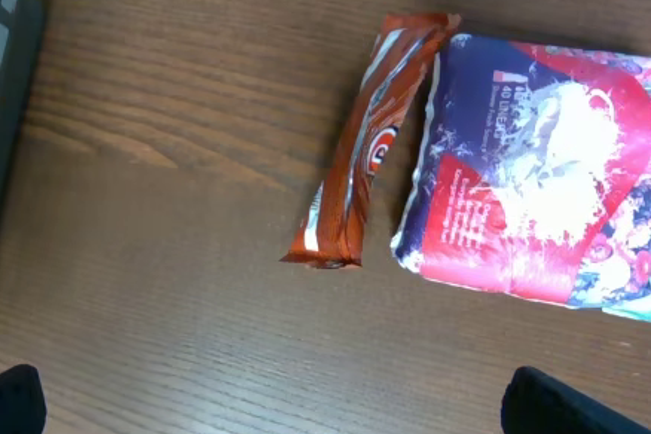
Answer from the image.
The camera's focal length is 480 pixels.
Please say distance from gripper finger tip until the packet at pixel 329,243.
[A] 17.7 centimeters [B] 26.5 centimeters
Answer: [A] 17.7 centimeters
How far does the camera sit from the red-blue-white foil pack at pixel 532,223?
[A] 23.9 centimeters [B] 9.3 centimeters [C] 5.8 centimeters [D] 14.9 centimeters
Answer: [A] 23.9 centimeters
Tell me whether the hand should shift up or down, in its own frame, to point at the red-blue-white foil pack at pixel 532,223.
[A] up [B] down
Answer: [B] down
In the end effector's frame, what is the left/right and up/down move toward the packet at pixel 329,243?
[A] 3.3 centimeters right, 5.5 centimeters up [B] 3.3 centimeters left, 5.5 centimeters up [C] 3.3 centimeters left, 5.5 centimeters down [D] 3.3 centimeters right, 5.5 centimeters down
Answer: [D] 3.3 centimeters right, 5.5 centimeters down
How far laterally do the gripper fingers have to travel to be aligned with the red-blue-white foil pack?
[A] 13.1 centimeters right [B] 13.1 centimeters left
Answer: [A] 13.1 centimeters right
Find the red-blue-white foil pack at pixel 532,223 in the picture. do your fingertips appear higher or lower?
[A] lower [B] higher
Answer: [A] lower
